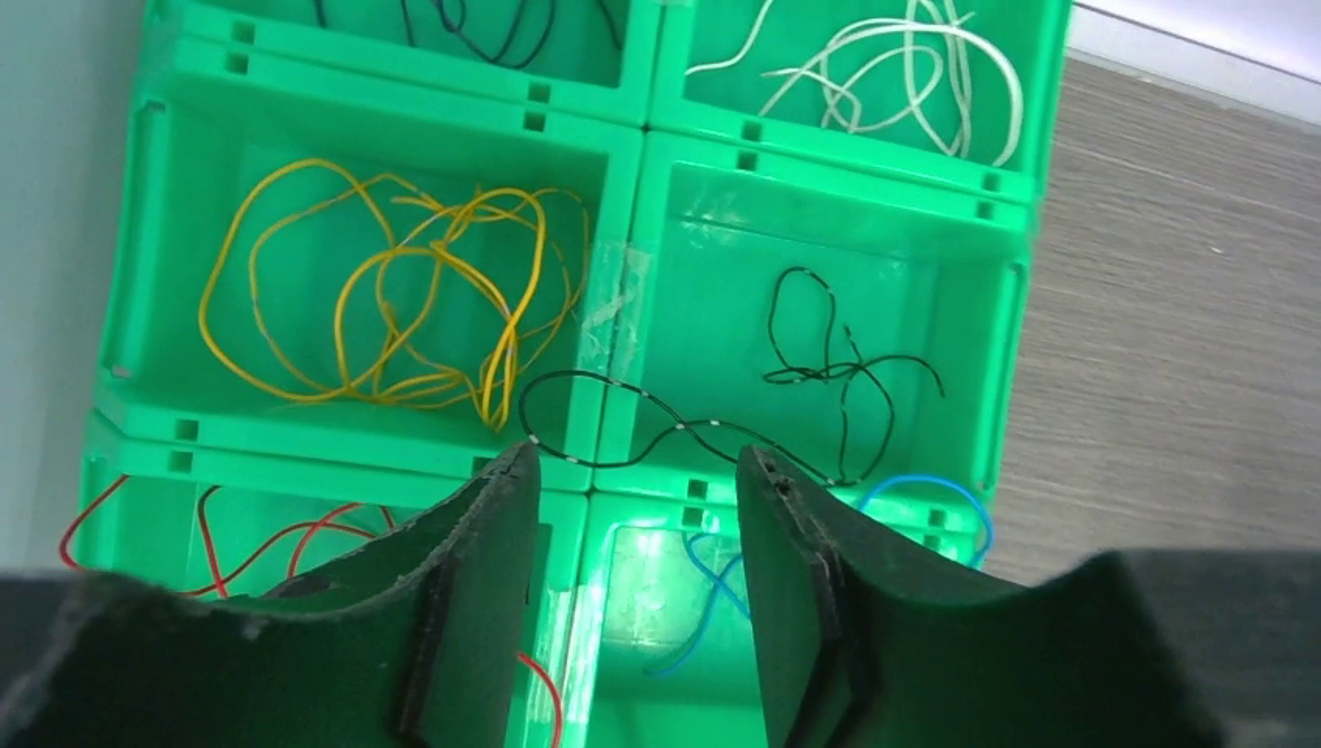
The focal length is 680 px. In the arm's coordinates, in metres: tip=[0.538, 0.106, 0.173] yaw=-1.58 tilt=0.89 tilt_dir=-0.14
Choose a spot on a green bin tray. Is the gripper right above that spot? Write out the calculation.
Green bin tray: at (240, 112)
Spot straight below the gripper: (615, 432)
Gap right in the picture ≈ -0.126 m
Gap up in the picture ≈ 0.109 m
Picture right, in the arm's axes = (cos(yaw), sin(yaw)) = (cos(-1.58), sin(-1.58)) = (-0.009, -1.000)
Picture up, in the arm's axes = (-sin(yaw), cos(yaw)) = (1.000, -0.009)
Move = gap right × picture right + gap up × picture up = -0.126 × (-0.009, -1.000) + 0.109 × (1.000, -0.009) = (0.110, 0.125) m
Goal = tip + move = (0.538, 0.106) + (0.110, 0.125) = (0.648, 0.231) m
Length of the move = √(0.110² + 0.125²) = 0.167 m
Lined up (within 0.02 m)? 0.167 ≥ 0.02, so no
